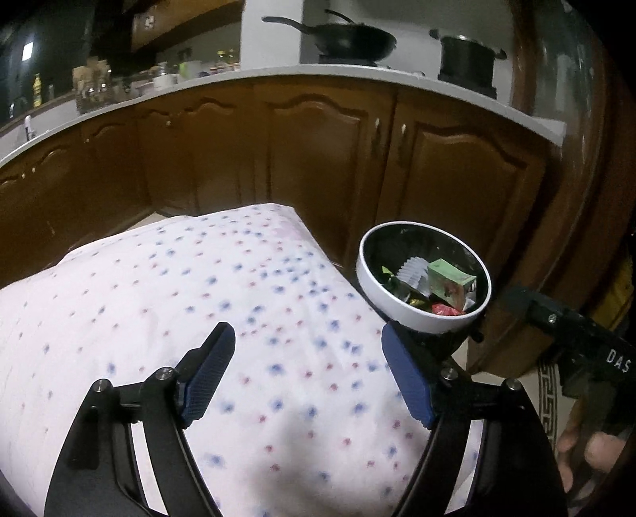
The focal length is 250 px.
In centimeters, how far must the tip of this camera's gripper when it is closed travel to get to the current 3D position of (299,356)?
10.5

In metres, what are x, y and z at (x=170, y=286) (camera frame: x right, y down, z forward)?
(-0.173, 0.031, 0.279)

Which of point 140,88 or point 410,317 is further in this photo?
point 140,88

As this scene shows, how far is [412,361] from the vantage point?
79 millimetres

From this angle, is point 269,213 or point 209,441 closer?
point 209,441

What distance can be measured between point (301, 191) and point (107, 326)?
69.5cm

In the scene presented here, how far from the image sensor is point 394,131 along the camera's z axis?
1.789 feet

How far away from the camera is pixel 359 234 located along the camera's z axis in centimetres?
78.1

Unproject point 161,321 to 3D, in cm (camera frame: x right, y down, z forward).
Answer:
(-16.2, 6.7, 23.6)

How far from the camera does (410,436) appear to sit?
15.5 centimetres

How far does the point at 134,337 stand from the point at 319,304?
21.6 cm

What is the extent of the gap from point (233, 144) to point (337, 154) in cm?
40.8

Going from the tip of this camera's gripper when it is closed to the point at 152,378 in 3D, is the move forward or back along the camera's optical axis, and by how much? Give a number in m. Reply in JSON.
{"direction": "back", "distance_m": 0.066}

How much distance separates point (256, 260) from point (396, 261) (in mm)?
240

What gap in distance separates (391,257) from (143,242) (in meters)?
0.421

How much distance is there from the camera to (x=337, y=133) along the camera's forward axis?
2.038ft

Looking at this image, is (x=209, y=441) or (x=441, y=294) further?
(x=441, y=294)

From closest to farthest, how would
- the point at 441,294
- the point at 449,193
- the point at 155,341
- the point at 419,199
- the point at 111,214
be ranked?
the point at 155,341 → the point at 441,294 → the point at 449,193 → the point at 419,199 → the point at 111,214

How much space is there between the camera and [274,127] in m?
0.699

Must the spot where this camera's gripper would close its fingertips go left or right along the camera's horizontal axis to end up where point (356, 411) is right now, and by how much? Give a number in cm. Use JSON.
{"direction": "right", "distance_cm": 4.3}

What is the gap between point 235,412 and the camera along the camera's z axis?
0.172 m

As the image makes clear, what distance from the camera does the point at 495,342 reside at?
1.888 ft

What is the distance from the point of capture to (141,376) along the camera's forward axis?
18.1cm

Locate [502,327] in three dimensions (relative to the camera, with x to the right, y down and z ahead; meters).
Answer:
(0.611, 0.204, 0.562)

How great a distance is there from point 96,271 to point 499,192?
0.890 meters

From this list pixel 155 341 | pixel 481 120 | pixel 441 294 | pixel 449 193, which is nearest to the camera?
pixel 155 341

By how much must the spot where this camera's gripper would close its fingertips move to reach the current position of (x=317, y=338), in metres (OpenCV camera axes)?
(0.011, 0.042, 0.107)
